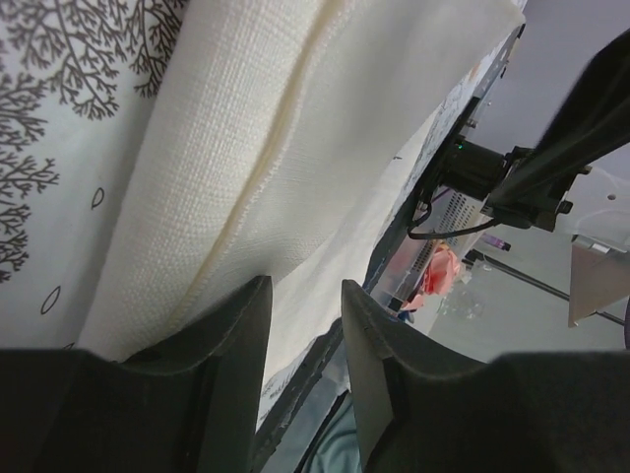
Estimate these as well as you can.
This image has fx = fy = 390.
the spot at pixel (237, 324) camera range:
0.095 m
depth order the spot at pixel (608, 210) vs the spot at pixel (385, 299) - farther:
the spot at pixel (385, 299)
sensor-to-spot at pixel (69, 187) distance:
0.065 m
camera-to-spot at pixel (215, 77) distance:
0.065 m
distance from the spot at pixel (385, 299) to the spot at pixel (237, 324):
0.668 m
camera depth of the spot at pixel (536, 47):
0.602 m
